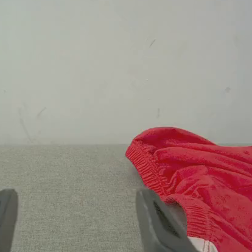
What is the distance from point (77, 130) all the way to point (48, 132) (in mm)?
58

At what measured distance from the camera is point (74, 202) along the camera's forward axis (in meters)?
0.29

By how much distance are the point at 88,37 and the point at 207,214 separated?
385mm

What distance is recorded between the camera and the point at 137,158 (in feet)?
1.10

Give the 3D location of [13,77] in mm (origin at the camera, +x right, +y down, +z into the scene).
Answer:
(-203, -87, 527)

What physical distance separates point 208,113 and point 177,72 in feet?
0.36

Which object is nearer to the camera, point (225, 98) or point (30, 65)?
point (30, 65)

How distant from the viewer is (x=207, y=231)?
0.705 feet

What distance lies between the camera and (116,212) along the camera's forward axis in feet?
0.92

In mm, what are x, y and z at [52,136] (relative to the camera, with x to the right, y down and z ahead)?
(-148, 21, 588)

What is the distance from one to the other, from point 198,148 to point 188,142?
0.71 inches

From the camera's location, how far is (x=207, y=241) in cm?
20.9

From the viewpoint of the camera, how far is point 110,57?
54.1cm

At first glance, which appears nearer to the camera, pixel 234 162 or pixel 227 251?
pixel 227 251

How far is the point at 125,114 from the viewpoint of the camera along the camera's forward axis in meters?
0.59

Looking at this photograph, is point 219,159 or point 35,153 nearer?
point 219,159

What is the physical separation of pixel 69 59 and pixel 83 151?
198 mm

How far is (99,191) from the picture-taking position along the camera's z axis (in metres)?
0.31

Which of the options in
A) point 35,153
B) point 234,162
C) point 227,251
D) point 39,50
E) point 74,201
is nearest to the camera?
point 227,251

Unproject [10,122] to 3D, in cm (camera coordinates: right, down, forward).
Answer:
(-22.4, -0.8, 56.2)

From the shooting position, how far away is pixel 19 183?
0.32m

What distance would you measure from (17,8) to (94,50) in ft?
0.46

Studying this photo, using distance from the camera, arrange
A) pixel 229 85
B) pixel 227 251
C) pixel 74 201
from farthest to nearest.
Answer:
pixel 229 85 > pixel 74 201 > pixel 227 251
